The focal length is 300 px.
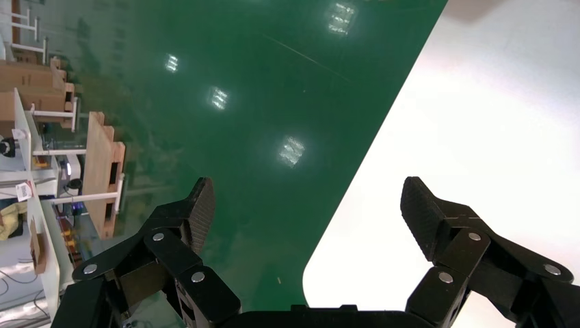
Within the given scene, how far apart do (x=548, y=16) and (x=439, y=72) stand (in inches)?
3.57

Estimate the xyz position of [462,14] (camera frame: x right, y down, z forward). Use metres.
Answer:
(0.170, -0.152, 0.291)

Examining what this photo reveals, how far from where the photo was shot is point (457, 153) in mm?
303

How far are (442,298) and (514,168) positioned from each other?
26.1 centimetres

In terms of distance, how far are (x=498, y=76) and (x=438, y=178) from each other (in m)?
0.11

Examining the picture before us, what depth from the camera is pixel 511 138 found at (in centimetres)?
27.2

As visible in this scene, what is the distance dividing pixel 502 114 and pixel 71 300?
0.34 meters

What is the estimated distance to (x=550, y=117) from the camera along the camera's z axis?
0.834 ft

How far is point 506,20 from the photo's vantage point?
0.27 meters

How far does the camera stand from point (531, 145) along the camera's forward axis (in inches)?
10.37

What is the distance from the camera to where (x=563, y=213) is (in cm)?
25.3

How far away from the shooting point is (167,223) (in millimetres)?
115

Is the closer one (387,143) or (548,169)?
(548,169)

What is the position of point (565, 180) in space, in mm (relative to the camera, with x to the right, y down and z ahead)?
(233, 11, 250)

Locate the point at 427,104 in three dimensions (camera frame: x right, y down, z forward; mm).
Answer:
(147, -68, 319)

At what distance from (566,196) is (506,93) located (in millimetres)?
102

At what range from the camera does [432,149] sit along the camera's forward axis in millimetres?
319

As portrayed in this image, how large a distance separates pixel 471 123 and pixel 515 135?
0.124 ft

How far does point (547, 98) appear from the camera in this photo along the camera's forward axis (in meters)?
0.25

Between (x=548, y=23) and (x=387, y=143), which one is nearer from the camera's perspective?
(x=548, y=23)
